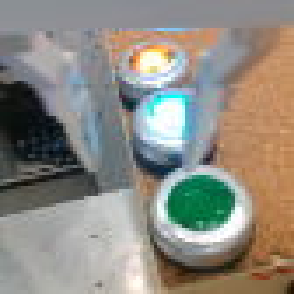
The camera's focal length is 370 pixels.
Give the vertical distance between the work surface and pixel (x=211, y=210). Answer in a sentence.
Its height is 1.5 inches.
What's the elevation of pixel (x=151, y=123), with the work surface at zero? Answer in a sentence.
It's 1.7 inches up.
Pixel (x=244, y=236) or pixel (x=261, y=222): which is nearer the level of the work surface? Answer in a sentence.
It's pixel (x=261, y=222).
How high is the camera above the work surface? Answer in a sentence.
The camera is at 9.4 inches.
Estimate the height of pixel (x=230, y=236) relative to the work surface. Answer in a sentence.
It's 1.3 inches up.
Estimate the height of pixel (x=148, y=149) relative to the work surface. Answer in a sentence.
It's 1.2 inches up.
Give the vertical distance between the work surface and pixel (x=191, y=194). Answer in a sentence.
It's 1.6 inches up.
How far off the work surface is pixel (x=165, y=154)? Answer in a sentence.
It's 1.2 inches up.
